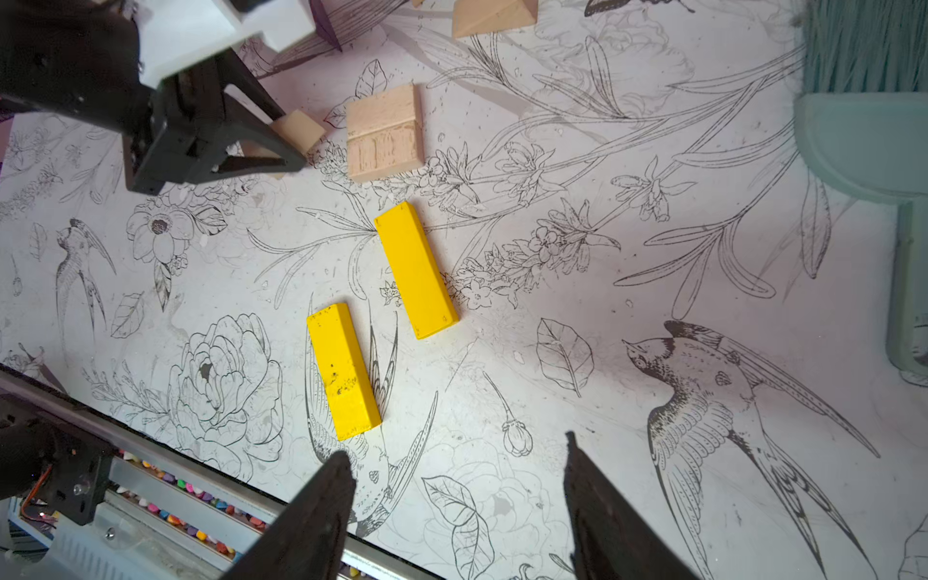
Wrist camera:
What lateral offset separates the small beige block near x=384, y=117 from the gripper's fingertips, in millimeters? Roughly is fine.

left 57

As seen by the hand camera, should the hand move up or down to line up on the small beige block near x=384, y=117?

up

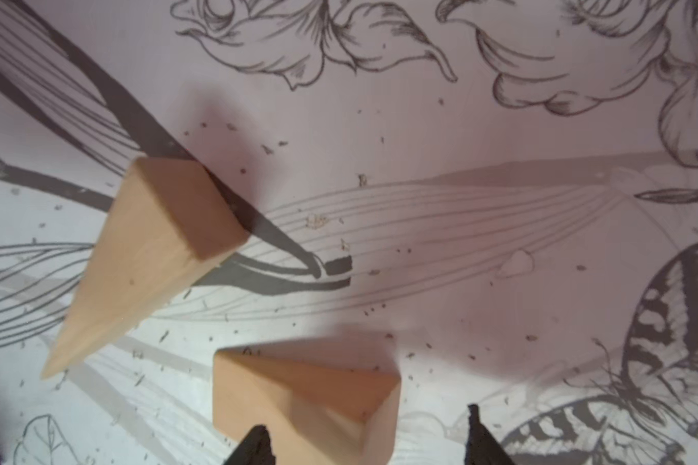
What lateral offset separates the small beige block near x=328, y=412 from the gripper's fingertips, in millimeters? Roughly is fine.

left 11

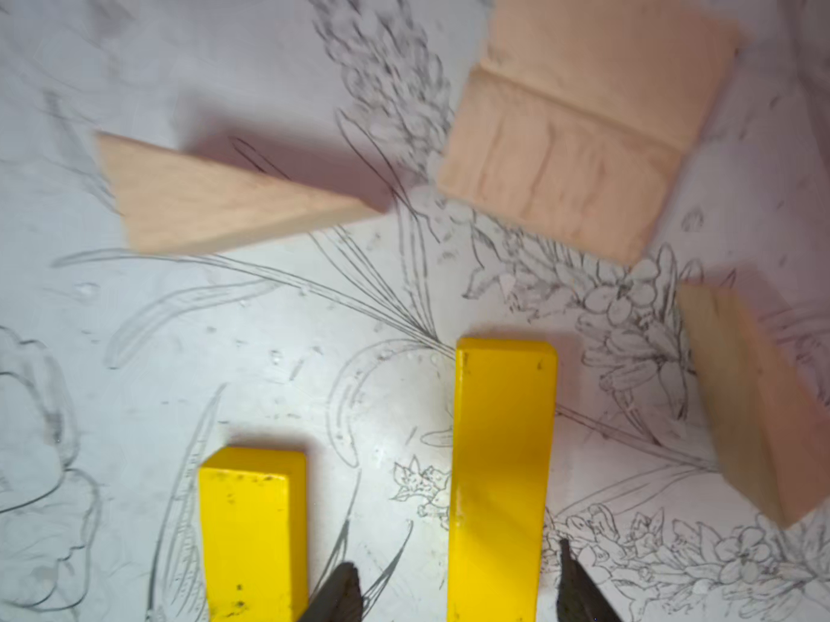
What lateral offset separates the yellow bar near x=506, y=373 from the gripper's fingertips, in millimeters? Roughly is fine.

right 13

